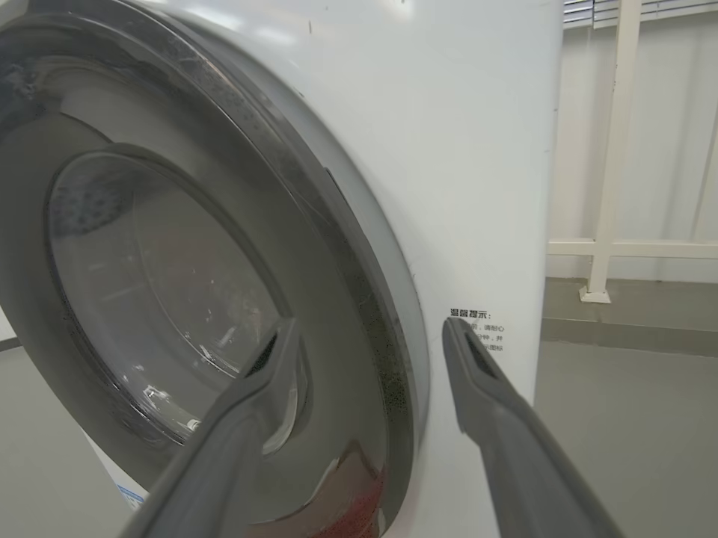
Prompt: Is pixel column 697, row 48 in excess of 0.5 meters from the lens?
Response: Yes

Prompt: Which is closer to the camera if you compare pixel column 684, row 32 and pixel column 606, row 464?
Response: pixel column 606, row 464

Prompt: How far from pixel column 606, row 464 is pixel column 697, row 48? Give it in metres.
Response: 0.821

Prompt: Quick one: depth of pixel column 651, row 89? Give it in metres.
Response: 0.772

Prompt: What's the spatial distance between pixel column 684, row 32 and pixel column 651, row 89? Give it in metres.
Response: 0.113

